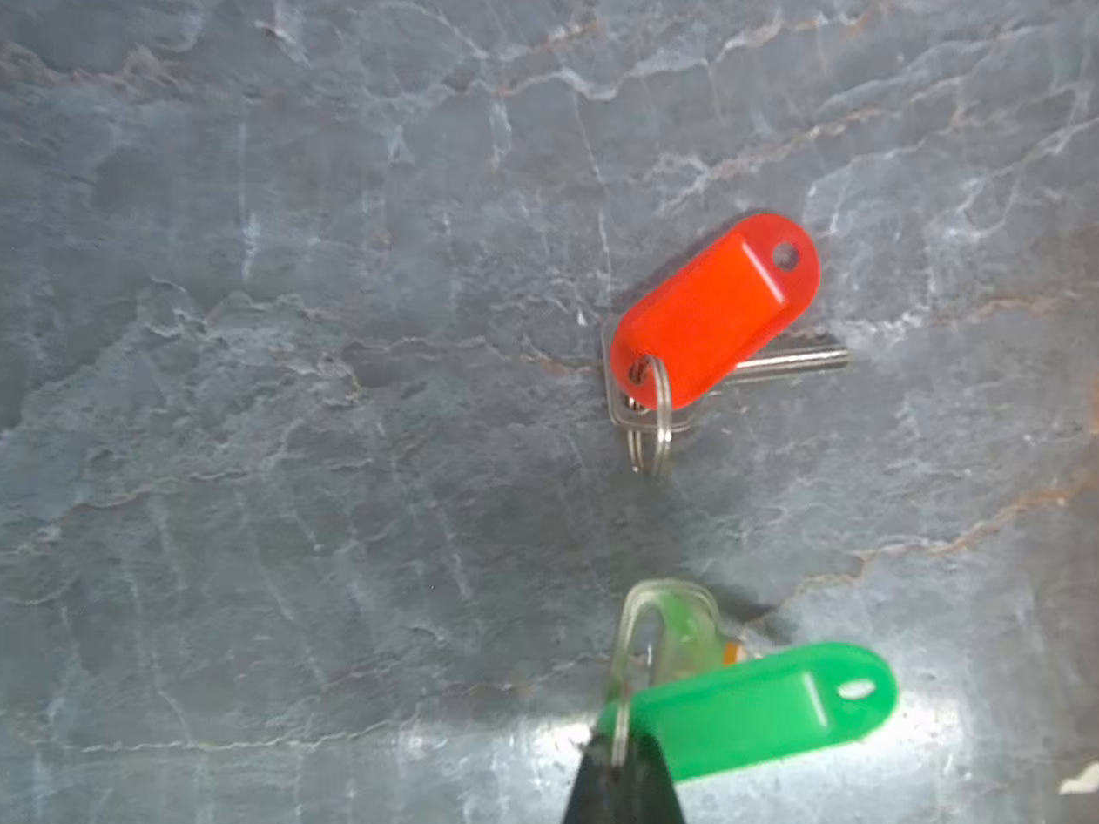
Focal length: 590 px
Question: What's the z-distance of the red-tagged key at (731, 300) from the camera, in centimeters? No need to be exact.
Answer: roughly 12 cm

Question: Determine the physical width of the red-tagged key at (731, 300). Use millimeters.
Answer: roughly 22 mm

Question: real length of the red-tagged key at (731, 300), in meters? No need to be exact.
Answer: roughly 0.05 m

